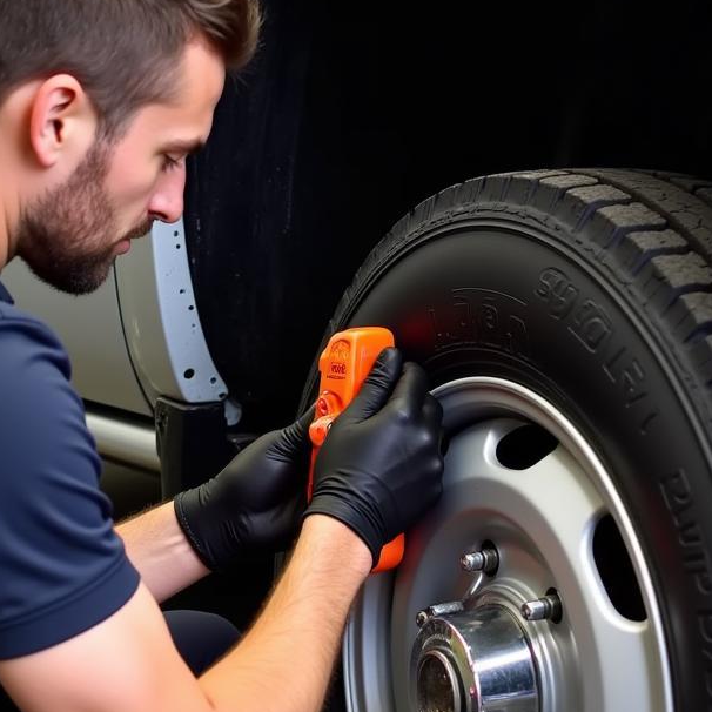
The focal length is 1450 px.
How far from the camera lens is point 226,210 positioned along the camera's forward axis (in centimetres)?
175

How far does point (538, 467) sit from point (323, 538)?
0.75 ft

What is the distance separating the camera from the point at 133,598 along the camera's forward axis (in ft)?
3.60

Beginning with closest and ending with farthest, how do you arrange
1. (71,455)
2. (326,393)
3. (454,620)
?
(71,455), (454,620), (326,393)

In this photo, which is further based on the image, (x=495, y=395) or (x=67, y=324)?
(x=67, y=324)

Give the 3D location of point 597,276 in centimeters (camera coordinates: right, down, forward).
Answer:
(20, -6, 118)

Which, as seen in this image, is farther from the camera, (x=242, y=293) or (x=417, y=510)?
(x=242, y=293)

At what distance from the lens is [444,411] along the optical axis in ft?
4.69

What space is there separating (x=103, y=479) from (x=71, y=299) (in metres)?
1.03

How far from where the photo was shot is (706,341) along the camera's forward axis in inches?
43.0

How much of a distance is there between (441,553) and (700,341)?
439 mm

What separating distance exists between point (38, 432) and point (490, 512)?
0.47 meters

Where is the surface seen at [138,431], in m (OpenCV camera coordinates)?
(-0.32, 0.11, 2.11)

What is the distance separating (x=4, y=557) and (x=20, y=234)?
364 mm

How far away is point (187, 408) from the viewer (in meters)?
1.81

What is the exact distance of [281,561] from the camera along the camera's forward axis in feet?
5.46

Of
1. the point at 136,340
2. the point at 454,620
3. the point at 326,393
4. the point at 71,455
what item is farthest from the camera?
the point at 136,340

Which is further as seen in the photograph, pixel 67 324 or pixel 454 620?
pixel 67 324

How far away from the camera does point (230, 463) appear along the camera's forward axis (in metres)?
1.67

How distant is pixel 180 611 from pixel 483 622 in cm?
51

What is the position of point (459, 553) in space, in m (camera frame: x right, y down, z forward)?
(0.10, 0.19, 1.42)

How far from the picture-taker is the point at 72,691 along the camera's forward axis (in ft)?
3.44

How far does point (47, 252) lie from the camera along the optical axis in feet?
4.29
